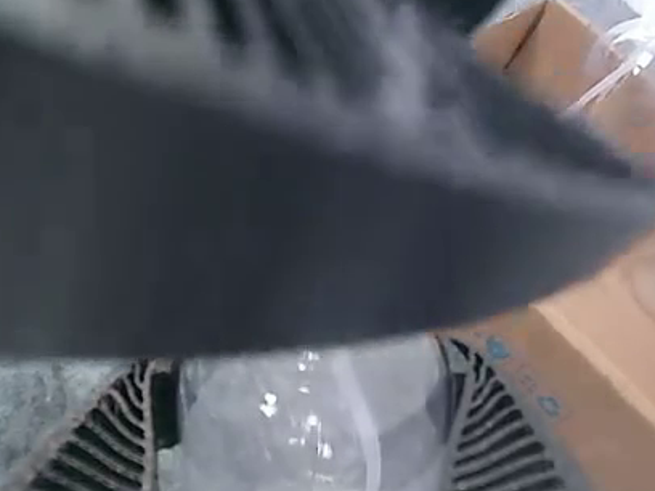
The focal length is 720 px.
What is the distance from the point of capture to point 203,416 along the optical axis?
10.9cm

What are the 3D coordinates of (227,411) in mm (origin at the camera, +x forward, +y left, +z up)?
(108, 15, -24)

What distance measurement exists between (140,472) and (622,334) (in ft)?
0.91

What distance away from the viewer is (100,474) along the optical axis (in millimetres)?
94

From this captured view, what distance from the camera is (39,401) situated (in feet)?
0.64

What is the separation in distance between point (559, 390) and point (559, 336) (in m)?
0.02

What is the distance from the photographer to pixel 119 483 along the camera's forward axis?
0.307 ft

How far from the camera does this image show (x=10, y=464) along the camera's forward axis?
0.612 feet

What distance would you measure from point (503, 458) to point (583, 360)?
0.15m

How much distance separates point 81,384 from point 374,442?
0.402 ft

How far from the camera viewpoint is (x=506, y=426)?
101mm

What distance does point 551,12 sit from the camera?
0.35 metres

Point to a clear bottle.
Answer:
(305, 477)

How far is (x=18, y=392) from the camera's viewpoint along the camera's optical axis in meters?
0.20

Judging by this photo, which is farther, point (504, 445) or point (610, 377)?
point (610, 377)

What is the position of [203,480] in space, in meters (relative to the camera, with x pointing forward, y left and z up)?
(0.105, 0.018, -0.033)

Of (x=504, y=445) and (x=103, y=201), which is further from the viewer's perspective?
(x=504, y=445)

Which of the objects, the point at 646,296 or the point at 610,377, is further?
the point at 646,296
